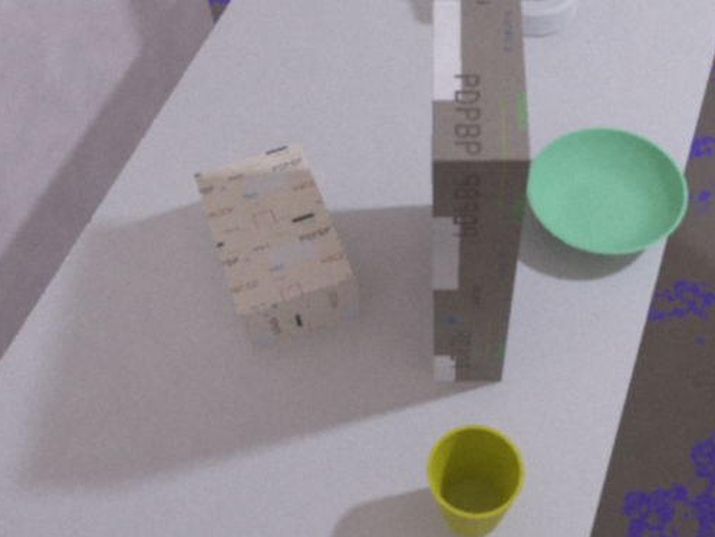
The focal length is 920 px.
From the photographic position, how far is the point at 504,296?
0.659m

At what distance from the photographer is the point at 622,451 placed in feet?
4.898

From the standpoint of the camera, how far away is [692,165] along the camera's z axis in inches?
70.68

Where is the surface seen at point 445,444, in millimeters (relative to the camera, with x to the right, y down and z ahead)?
(65, 130, 671)

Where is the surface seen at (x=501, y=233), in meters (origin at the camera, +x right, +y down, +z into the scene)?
(0.094, -0.023, 0.593)

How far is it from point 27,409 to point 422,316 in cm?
35.3

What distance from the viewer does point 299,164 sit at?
2.752 feet

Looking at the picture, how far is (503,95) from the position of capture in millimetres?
557

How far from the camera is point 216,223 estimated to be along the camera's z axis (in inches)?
31.89

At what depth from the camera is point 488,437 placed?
672 millimetres

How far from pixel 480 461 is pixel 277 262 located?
0.781ft

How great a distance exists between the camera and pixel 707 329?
5.251 feet

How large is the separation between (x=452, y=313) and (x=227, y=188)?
0.854 feet
